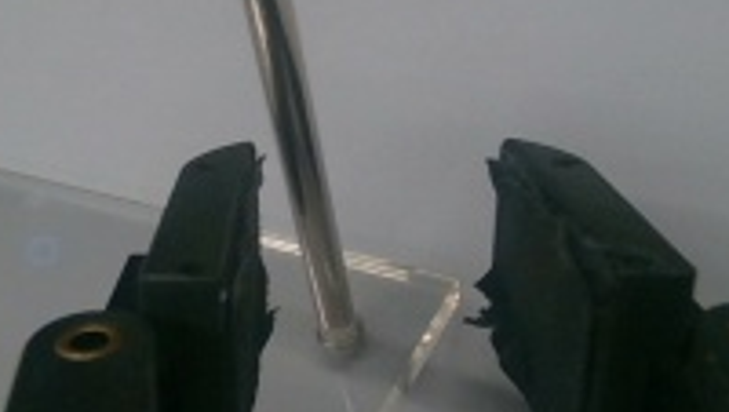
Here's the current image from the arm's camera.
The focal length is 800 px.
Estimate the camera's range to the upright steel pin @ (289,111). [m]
0.085 m.
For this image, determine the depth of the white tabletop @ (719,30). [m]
0.146 m.
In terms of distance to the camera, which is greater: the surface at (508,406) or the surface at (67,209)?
The surface at (67,209).
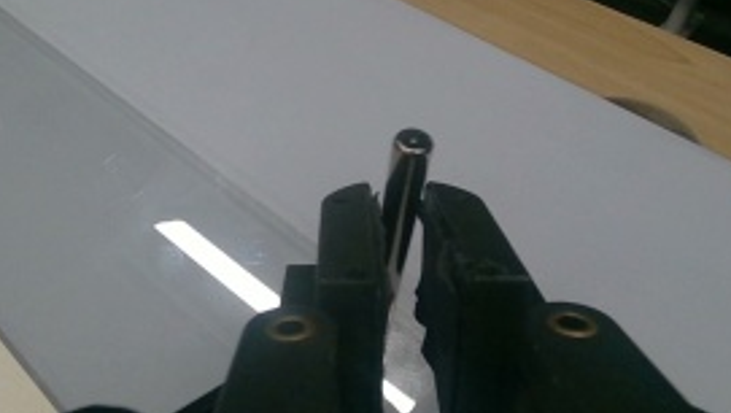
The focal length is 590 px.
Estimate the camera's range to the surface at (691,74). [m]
0.264 m.
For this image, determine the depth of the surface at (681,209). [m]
0.182 m.
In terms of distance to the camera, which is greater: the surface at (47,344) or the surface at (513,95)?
The surface at (513,95).
